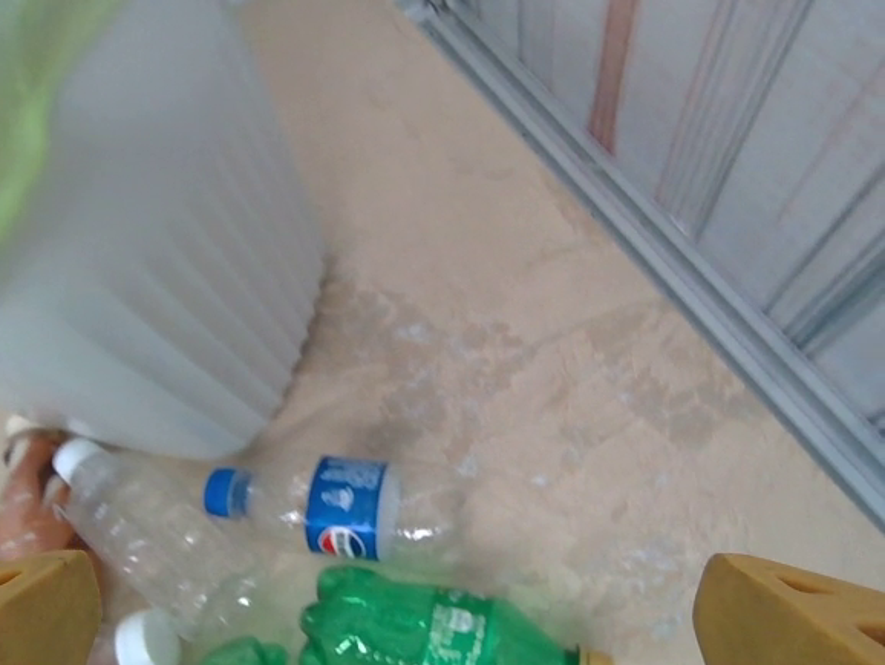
Which side of the green bottle at (458,651), right or left in the camera view, faces away from the white cap at (147,644)?
Right.
If a horizontal line sweeps up the photo from its bottom edge, which would it touch first, the blue-capped bottle at (339,506) or the green bottle at (458,651)?
The green bottle.
To grab the white cap at (147,644) from the side while staying clear of the green bottle at (458,651), approach from its left or right side, camera's view?
Left.
Suppose a haze effect is added that grows stronger toward the bottom of the picture; which of the white cap at (147,644) or the blue-capped bottle at (339,506) looks hazier?
The white cap.
